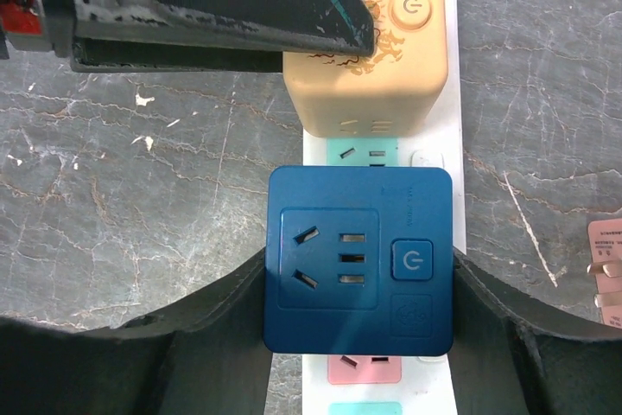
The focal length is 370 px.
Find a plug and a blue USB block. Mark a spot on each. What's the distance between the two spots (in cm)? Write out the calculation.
Plug: pixel (352, 369), depth ≈ 17.7 cm
Blue USB block: pixel (359, 251), depth ≈ 11.6 cm
Offset across the image ≈ 6.3 cm
Depth offset = 17.7 - 11.6 = 6.1 cm
Straight-line distance = sqrt(offset across the image^2 + depth offset^2) = sqrt(6.3^2 + 6.1^2) = 8.8 cm
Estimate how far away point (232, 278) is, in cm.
10.6
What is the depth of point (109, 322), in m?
0.200
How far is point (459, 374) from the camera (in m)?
0.113
